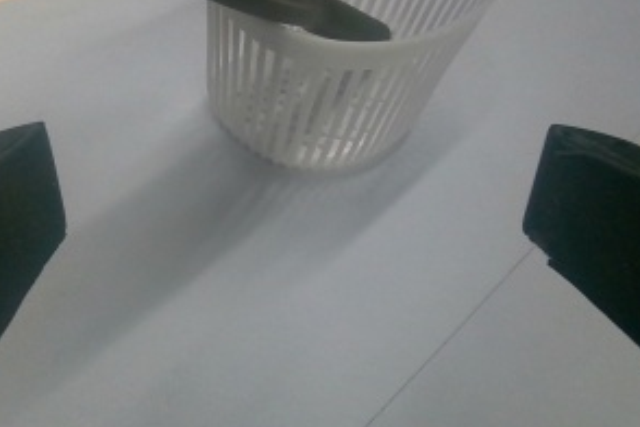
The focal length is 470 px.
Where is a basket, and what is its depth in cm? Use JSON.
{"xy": [318, 99], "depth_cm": 18.8}
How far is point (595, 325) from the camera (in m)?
0.221
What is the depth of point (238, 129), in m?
0.235
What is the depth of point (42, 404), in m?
0.175
